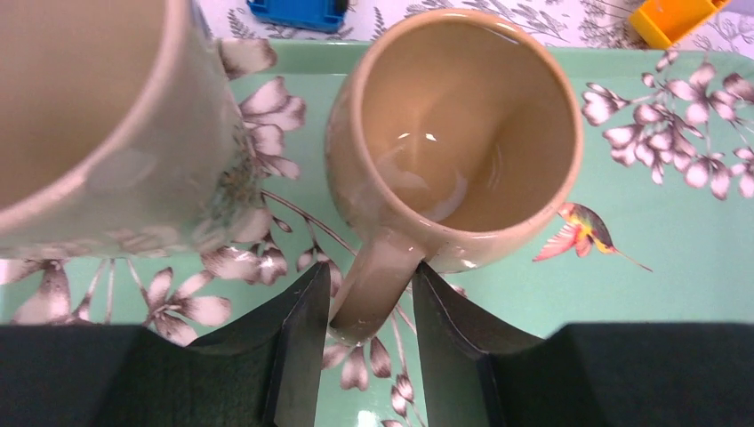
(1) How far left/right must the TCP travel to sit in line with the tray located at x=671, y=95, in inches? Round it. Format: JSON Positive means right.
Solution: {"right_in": 8}
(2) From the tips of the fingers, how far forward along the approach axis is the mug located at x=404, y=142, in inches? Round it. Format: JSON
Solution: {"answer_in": 2}
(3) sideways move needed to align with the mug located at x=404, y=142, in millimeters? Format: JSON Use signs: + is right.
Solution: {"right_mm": 13}
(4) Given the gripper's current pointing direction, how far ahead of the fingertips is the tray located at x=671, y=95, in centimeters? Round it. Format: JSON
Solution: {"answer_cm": 14}
